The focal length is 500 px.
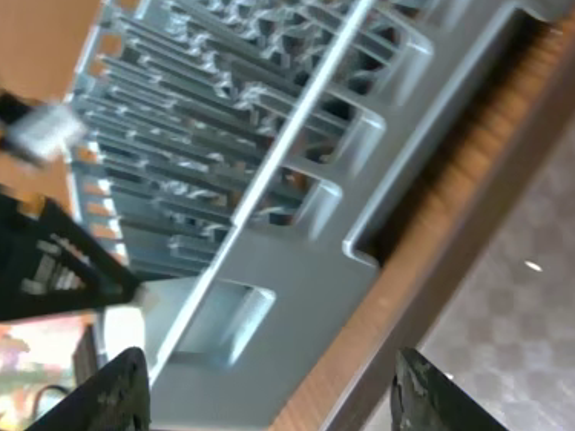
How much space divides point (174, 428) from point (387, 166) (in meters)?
0.208

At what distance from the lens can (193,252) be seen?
311 mm

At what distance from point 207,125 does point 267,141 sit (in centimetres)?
5.3

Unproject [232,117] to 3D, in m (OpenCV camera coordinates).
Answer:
(-0.046, -0.081, 0.407)

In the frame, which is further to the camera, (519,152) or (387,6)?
(519,152)

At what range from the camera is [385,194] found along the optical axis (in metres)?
0.262

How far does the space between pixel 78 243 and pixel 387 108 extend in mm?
170

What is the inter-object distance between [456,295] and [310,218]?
0.081m

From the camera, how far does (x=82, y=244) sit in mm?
257

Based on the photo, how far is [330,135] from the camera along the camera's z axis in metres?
0.241

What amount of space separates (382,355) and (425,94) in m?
0.137

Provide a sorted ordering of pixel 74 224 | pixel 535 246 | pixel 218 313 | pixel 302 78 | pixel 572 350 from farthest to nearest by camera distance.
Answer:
pixel 302 78, pixel 218 313, pixel 74 224, pixel 535 246, pixel 572 350

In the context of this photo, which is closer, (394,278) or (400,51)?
(400,51)

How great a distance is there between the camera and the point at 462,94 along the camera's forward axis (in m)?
0.249

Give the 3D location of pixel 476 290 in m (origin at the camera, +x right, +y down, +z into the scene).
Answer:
(0.090, 0.036, 0.242)

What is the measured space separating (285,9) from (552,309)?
1.031 feet

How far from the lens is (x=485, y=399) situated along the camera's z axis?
22.7cm

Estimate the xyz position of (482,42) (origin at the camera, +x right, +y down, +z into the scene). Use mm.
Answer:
(90, -80, 233)

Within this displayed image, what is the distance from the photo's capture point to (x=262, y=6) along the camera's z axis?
0.449 m

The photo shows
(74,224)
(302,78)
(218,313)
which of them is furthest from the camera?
(302,78)

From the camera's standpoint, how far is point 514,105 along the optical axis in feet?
0.815

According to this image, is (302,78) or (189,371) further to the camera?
(302,78)

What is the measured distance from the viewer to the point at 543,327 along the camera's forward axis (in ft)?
0.704
